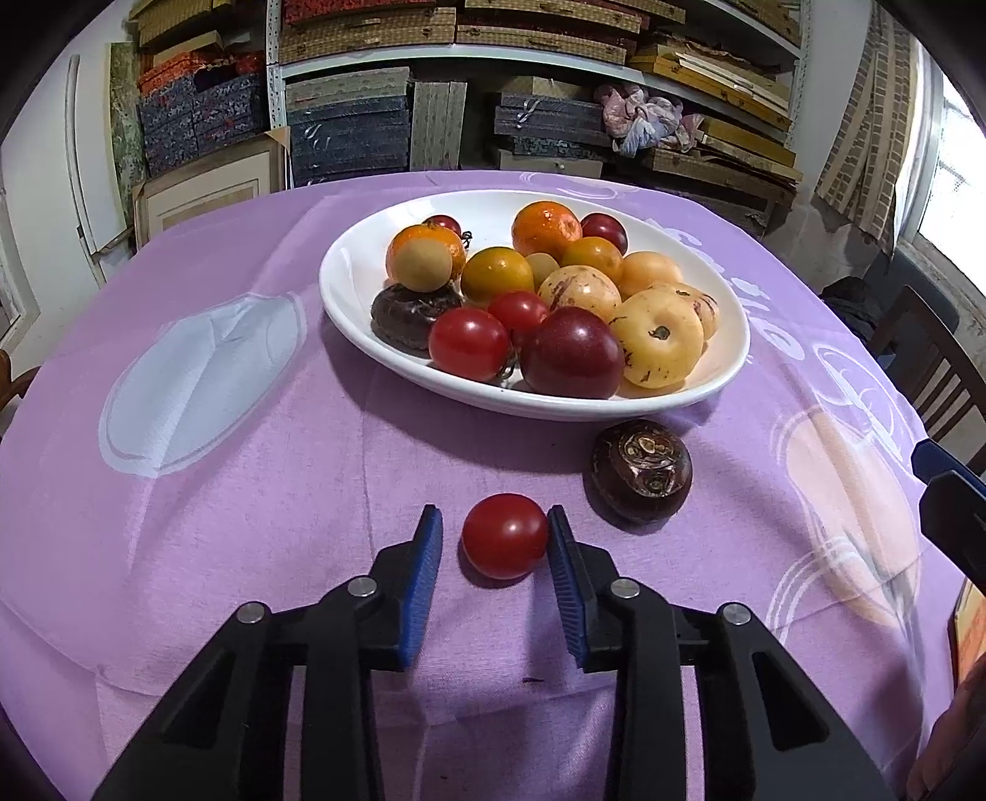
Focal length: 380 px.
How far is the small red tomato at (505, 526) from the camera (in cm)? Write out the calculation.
Real span ~ 2.7 cm
Edge pixels: (505, 493), (505, 580)
Span in the image = 580 - 493 = 87 px
Distance = focal length * real span / span in the image = 380 * 2.7 / 87 = 11.8 cm
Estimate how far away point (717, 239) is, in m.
0.395
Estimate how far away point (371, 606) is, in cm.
7.1
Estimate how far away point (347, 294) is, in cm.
17.5
